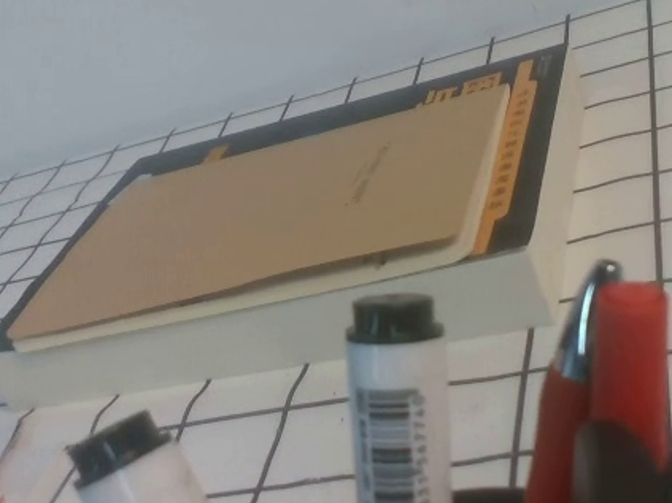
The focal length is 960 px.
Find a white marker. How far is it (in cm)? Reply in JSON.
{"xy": [394, 340], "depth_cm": 14.1}
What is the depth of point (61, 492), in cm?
38.5
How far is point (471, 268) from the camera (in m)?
0.35
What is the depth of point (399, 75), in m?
0.62
